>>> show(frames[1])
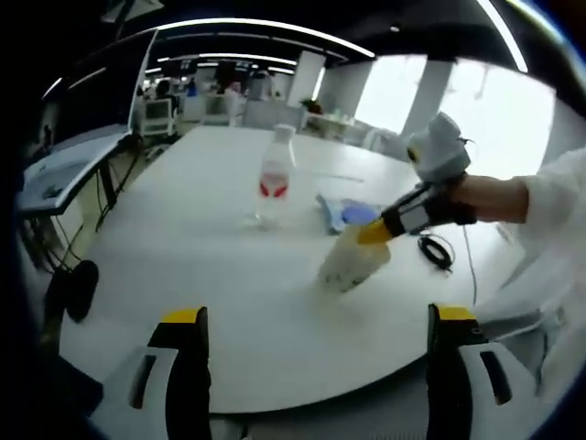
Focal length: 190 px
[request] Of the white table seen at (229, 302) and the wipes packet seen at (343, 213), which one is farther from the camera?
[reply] wipes packet
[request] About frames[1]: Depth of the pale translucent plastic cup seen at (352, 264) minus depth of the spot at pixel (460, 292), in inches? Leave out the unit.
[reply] -4.2
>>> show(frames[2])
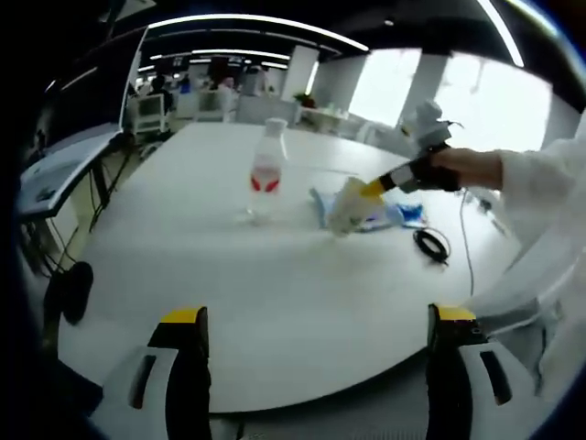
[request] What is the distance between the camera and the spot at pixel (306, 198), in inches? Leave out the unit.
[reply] 17.8
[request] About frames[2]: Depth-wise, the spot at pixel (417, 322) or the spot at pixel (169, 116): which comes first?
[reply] spot at pixel (417, 322)
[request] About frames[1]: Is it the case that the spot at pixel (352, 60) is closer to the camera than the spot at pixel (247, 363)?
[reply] no
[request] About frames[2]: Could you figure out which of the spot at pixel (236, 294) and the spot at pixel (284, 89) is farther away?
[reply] spot at pixel (284, 89)
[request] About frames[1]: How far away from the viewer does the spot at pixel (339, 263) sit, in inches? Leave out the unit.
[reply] 9.2
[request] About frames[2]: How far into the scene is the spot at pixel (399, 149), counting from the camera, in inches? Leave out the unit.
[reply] 107.3
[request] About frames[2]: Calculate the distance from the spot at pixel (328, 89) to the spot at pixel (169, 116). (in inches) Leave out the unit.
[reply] 163.4
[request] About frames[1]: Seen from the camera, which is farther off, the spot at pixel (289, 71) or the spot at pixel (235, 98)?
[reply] spot at pixel (289, 71)
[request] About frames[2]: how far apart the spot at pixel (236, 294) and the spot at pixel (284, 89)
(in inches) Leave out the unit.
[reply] 227.5
